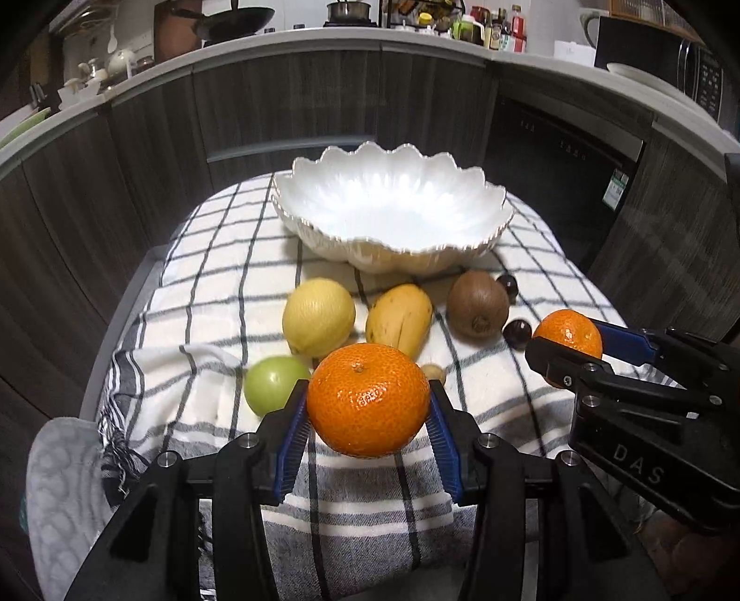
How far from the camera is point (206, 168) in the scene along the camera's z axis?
82.0cm

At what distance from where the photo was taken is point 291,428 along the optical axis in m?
0.079

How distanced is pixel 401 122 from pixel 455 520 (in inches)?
39.90

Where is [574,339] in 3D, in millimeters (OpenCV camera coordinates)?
(106, 19, 121)

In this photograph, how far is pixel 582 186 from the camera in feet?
1.634

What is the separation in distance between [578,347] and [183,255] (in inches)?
16.24

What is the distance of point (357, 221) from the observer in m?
0.364

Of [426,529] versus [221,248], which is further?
[221,248]

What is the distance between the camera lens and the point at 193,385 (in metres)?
0.196

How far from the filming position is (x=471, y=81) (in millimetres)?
717

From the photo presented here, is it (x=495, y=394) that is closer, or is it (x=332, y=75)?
(x=495, y=394)

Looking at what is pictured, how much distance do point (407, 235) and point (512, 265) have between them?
13.7 cm

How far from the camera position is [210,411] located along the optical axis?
18.5 cm

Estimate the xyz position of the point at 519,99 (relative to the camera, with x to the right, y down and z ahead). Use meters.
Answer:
(0.450, -0.615, 0.627)

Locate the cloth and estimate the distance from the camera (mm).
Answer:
(488, 384), 215 mm

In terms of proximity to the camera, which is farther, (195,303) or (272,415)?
(195,303)

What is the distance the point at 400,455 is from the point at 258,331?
0.525 feet

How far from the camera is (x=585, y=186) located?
1.605ft
